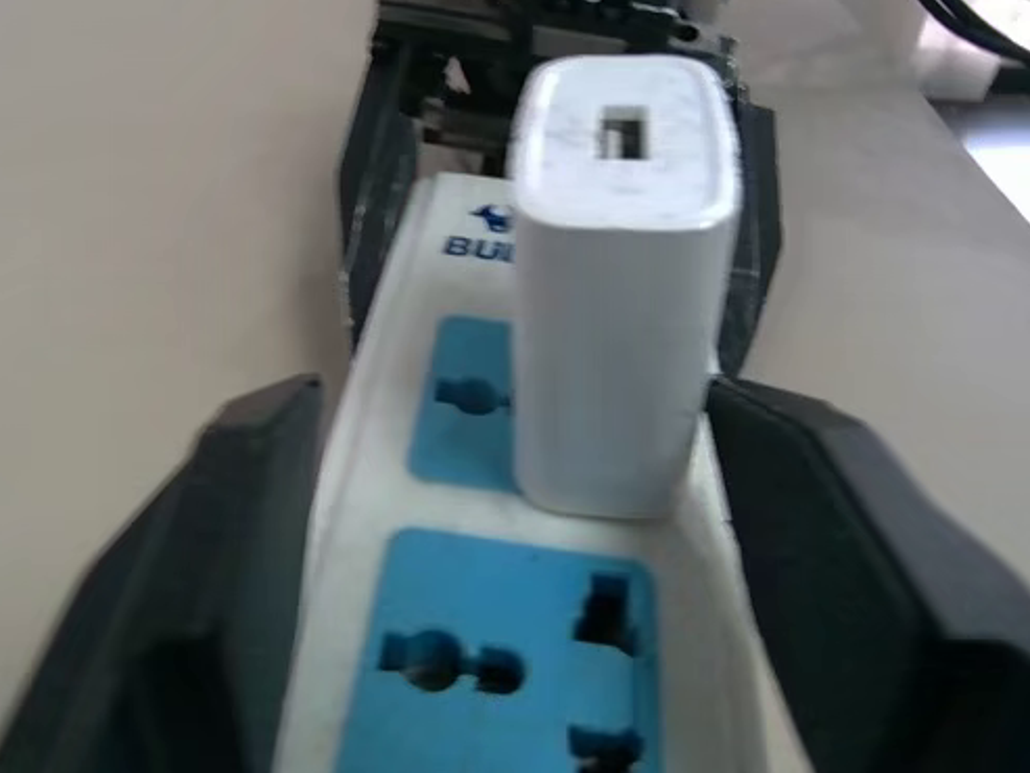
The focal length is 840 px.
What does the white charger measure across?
Somewhere near 0.022 m.

